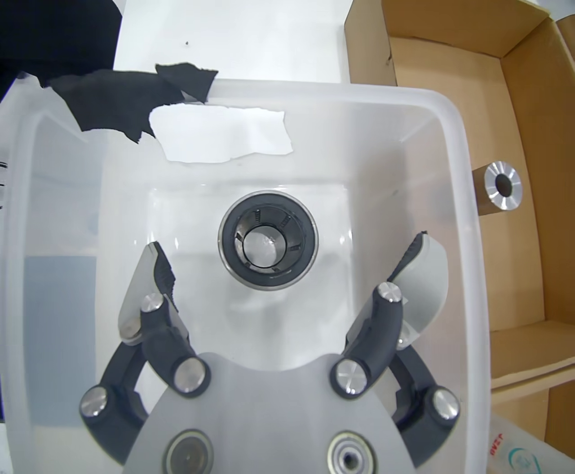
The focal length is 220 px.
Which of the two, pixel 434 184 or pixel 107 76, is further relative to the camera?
pixel 434 184

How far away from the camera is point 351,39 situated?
7.58 inches

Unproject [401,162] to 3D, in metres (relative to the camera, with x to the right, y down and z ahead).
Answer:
(0.072, -0.038, 0.125)

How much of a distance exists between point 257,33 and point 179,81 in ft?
0.60

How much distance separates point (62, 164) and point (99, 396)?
0.10 metres

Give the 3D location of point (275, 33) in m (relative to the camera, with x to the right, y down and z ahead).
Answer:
(-0.004, -0.193, 0.206)

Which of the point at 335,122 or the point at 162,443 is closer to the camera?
the point at 162,443

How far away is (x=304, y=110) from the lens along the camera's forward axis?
10.0 cm

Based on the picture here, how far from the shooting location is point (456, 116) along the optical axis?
9.5 centimetres

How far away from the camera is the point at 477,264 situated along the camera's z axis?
0.09m

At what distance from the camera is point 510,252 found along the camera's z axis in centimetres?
19.3

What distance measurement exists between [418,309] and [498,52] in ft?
1.12

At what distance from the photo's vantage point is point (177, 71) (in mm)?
82

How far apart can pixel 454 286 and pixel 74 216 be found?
245mm

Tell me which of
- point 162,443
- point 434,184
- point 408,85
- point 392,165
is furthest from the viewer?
point 408,85

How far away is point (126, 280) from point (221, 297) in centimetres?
7.5

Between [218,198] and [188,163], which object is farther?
[218,198]

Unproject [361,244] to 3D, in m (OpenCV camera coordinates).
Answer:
(0.067, 0.015, 0.176)

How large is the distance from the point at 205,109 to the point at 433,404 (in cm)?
14.1

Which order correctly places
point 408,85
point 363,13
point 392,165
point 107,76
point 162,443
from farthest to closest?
point 408,85 > point 363,13 > point 392,165 > point 107,76 > point 162,443

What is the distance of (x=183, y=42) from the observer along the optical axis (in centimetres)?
19.7

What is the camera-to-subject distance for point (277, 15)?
8.25 inches

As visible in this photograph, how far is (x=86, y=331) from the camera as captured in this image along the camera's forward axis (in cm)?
15.5
